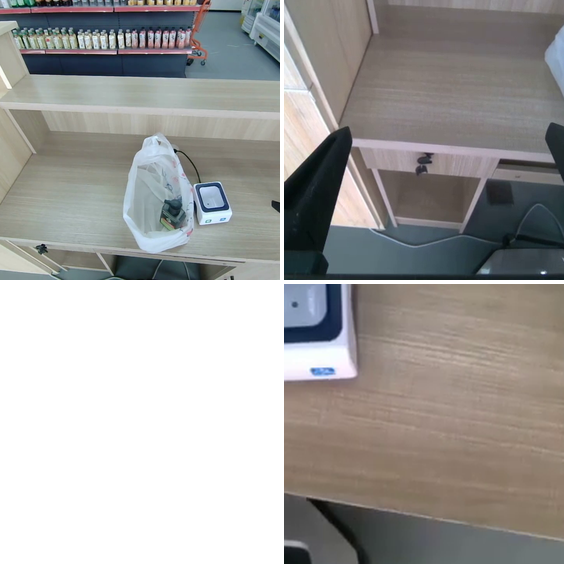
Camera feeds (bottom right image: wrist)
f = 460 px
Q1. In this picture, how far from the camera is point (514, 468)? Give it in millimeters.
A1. Its depth is about 345 mm.

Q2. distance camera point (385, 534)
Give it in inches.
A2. Roughly 40.2 in from the viewpoint.

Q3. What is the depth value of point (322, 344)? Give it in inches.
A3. 11.4 in, roughly.

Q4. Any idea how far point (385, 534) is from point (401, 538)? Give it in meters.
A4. 0.039 m or so.

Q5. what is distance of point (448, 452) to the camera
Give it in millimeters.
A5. It's roughly 343 mm from the lens.

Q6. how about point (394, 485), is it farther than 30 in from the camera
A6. no

